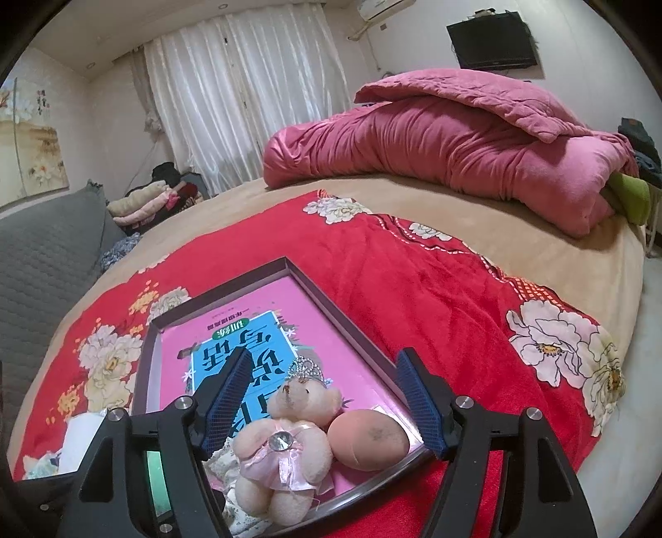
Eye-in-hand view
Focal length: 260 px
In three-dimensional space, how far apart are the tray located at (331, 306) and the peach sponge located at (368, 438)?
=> ~14.4 cm
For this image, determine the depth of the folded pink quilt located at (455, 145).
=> ~42.6 cm
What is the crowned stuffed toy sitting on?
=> The dark-framed pink tray
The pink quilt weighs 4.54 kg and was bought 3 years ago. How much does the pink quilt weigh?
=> The pink quilt weighs 4.54 kg.
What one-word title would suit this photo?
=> Bedroom
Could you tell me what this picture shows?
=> A two-fingered gripper is over a bed with a red floral cloth, where a dark-framed pink tray holds a small teddy bear and a peach egg-shaped sponge, with a bundled pink quilt behind.
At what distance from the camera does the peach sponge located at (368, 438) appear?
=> ~11.5 cm
